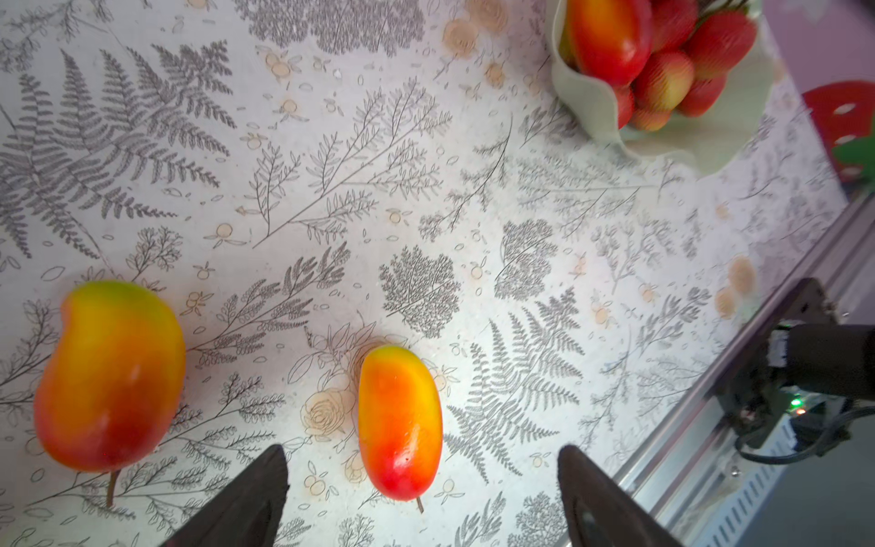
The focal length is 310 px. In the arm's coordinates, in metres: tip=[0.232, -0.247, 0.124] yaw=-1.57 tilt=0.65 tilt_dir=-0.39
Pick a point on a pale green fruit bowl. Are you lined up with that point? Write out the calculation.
Pale green fruit bowl: pixel (703, 141)
Going straight down, the gripper lands at: (383, 404)
Offset right in the image ≈ 0.268 m
Offset up in the image ≈ 0.184 m
Image right, in the arm's axes = (cos(yaw), sin(yaw)) = (cos(-1.57), sin(-1.57)) = (0.001, -1.000)
Image up, in the arm's axes = (-sin(yaw), cos(yaw)) = (1.000, 0.001)
Move = offset right × image right + offset up × image up = 0.268 × (0.001, -1.000) + 0.184 × (1.000, 0.001) = (0.184, -0.268) m
Goal = tip + move = (0.232, -0.247) + (0.184, -0.268) = (0.416, -0.515) m
Length of the move = √(0.184² + (-0.268)²) = 0.325 m
Lined up (within 0.02 m)? 0.325 ≥ 0.02, so no
